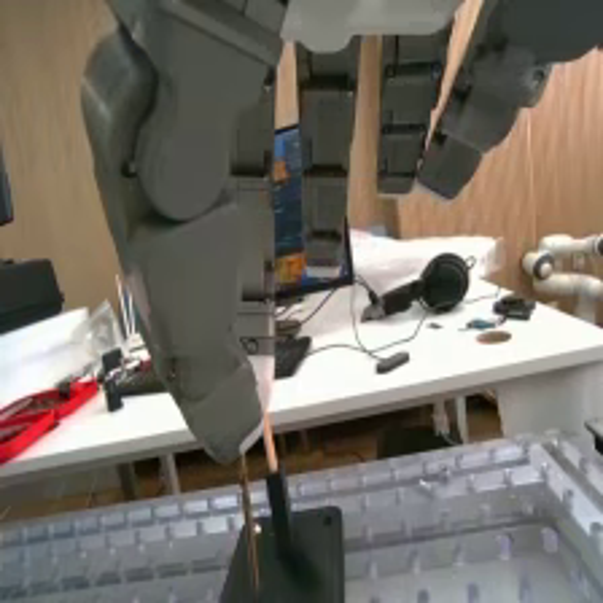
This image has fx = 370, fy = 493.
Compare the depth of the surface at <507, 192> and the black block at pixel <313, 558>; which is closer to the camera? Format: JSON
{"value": "black block at pixel <313, 558>"}
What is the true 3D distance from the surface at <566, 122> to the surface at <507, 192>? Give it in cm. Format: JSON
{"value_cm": 57}
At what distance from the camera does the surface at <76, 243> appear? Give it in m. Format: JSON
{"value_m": 2.79}
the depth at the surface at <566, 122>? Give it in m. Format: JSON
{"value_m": 2.41}
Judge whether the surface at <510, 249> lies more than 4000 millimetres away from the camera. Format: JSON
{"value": false}
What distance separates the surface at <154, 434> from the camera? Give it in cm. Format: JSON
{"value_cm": 61}
